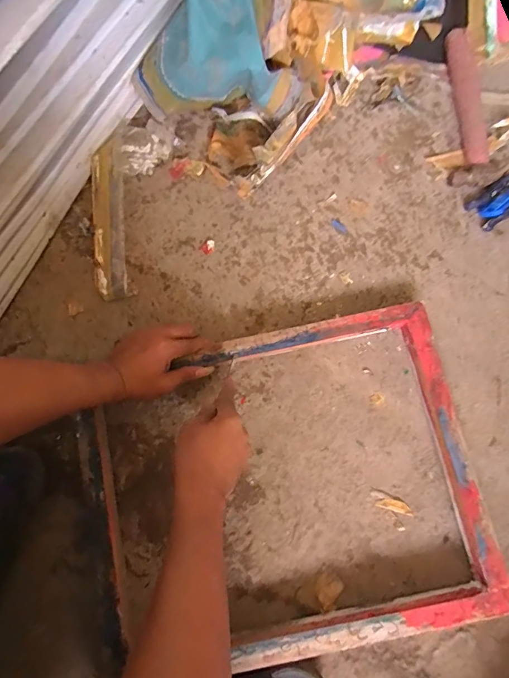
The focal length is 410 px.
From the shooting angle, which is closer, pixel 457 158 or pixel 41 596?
pixel 41 596

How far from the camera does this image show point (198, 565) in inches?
14.70

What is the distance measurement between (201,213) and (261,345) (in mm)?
234

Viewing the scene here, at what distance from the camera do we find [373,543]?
549 millimetres

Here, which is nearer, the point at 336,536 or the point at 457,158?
the point at 336,536

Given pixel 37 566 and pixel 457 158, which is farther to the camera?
pixel 457 158

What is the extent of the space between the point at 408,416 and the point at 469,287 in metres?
0.211

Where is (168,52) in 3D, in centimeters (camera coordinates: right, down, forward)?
(-11.6, -38.7, 55.1)

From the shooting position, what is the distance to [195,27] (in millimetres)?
509

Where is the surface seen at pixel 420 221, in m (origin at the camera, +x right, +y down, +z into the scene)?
(0.253, -0.179, 0.623)

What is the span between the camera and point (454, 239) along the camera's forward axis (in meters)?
0.615

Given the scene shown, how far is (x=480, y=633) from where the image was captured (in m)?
0.529

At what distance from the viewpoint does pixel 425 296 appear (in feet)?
1.987

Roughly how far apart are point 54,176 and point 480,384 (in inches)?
26.67

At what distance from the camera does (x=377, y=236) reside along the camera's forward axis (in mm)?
619

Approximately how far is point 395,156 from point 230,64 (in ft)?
0.955

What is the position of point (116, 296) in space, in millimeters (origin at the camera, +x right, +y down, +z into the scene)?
(-206, -63, 610)

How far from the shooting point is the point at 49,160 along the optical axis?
56.9 cm

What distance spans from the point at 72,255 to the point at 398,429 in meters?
0.540

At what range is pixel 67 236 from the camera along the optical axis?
0.629m

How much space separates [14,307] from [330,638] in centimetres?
61.6
